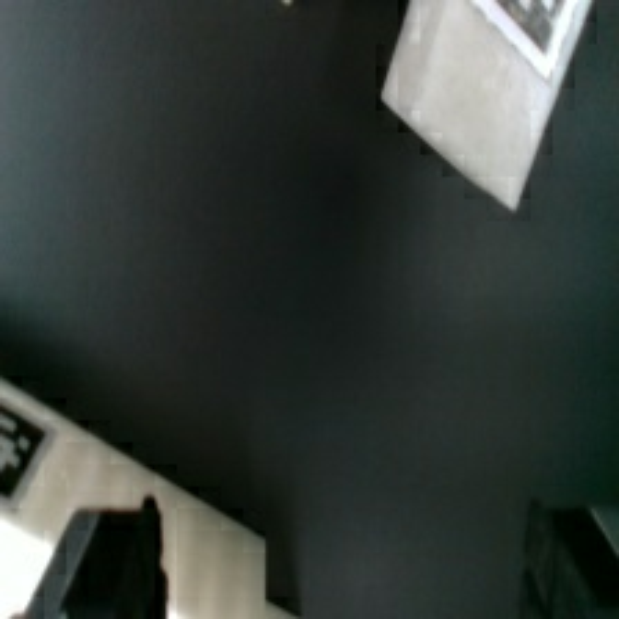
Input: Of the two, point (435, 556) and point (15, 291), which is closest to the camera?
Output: point (15, 291)
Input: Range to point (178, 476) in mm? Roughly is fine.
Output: 146 mm
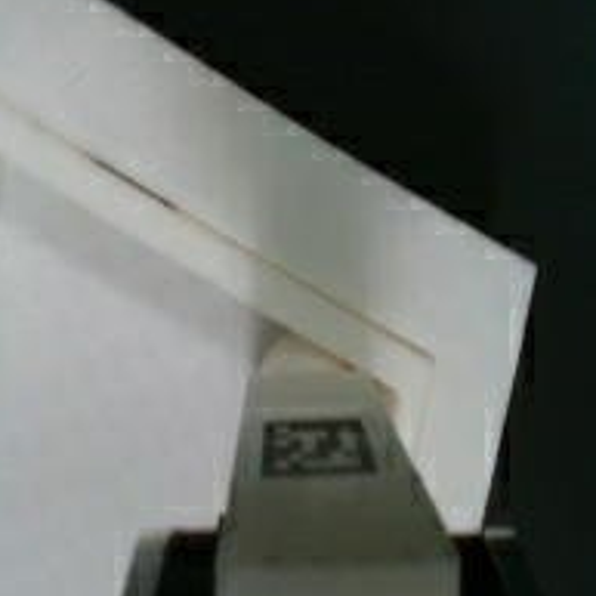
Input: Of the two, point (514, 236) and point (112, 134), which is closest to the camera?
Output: point (112, 134)
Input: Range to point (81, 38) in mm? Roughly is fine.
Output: 115 mm
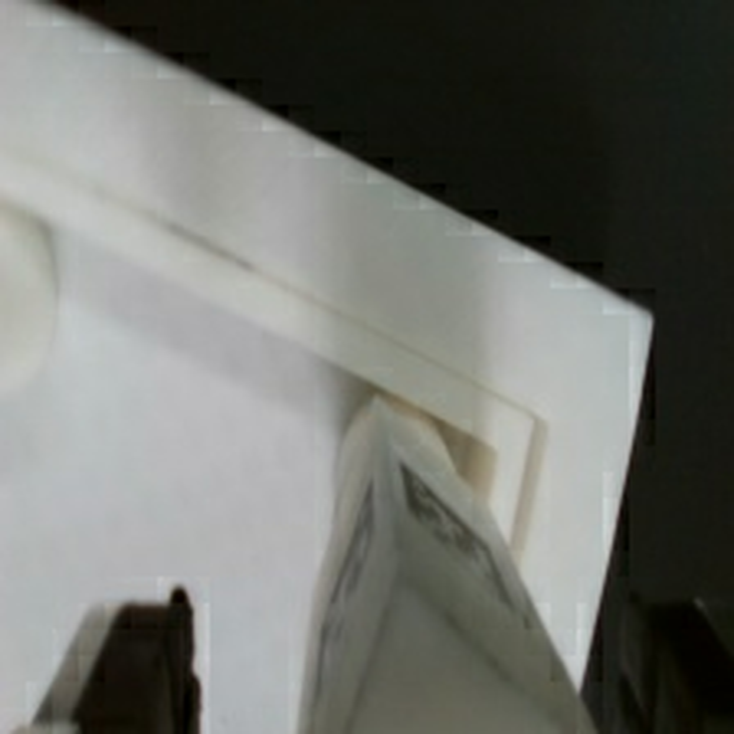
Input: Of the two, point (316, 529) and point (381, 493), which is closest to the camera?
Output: point (381, 493)
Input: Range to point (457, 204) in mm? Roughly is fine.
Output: 145 mm
